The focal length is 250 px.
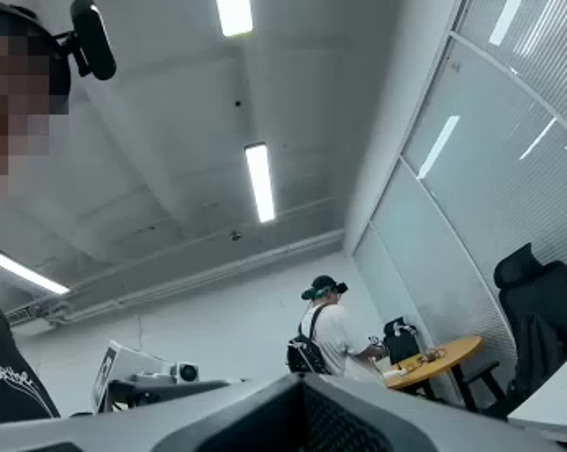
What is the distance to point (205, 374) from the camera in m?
3.356

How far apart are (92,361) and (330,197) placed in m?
5.131

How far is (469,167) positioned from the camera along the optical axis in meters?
1.433

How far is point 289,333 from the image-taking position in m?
3.610

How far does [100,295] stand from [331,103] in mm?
5131

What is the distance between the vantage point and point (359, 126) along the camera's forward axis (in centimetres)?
266.9

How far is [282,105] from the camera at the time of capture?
2.818 metres

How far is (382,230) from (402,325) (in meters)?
1.269

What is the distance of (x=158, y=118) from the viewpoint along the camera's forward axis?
260.1 cm

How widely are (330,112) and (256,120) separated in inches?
36.93

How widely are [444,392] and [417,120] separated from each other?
2979 millimetres

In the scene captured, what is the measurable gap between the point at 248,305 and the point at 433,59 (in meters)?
3.884

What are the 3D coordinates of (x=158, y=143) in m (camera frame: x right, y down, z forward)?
(-1.510, -1.016, 2.832)

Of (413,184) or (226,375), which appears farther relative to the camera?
(226,375)

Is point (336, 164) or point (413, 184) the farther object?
point (336, 164)

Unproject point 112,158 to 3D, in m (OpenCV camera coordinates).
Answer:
(-2.100, -0.873, 2.751)

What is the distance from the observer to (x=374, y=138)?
2.468m

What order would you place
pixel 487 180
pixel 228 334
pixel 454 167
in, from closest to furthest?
pixel 487 180
pixel 454 167
pixel 228 334

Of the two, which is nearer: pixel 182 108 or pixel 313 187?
pixel 182 108

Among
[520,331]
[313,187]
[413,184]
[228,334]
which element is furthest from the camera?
[313,187]

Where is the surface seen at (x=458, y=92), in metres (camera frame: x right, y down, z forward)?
(1.125, -0.927, 1.336)

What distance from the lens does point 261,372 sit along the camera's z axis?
3.309 metres

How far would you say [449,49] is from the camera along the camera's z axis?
1263 millimetres
